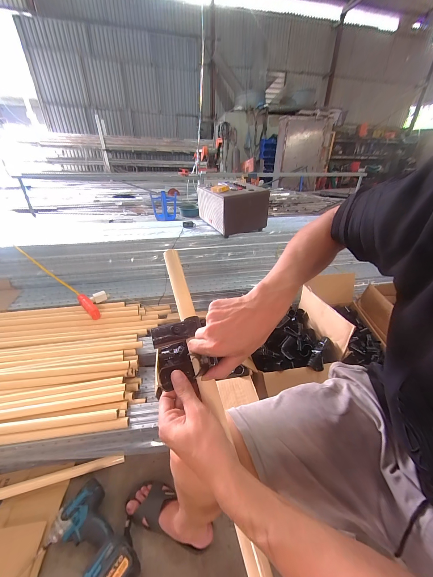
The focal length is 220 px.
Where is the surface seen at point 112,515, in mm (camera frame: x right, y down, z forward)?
(-303, 660, 634)

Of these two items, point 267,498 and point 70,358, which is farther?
point 70,358

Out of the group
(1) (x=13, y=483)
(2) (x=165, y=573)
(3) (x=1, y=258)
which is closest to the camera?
(2) (x=165, y=573)

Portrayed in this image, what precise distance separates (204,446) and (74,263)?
3.883ft

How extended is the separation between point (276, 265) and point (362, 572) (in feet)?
1.037

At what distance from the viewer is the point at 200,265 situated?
50.80 inches

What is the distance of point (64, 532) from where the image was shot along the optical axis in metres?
0.554

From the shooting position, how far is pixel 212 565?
20.69 inches

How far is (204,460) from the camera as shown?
0.234m

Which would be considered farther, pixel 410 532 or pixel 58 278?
pixel 58 278

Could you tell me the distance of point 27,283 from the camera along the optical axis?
1140 millimetres

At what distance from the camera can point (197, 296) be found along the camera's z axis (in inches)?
47.49

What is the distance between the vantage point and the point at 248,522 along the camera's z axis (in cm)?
20.6

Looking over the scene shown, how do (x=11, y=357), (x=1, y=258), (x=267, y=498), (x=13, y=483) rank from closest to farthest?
(x=267, y=498)
(x=13, y=483)
(x=11, y=357)
(x=1, y=258)

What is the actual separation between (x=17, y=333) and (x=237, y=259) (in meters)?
1.129

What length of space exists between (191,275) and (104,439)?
85.1 cm

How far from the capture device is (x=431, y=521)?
252mm

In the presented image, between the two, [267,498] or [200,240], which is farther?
[200,240]

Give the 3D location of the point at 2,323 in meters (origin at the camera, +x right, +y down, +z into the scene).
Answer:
(-0.958, 0.157, 0.977)

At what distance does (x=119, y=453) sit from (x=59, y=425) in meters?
0.206

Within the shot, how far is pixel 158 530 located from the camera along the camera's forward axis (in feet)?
1.893

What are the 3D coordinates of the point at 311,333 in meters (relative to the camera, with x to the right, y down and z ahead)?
(0.371, 0.176, 0.851)

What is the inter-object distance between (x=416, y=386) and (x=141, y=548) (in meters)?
0.764
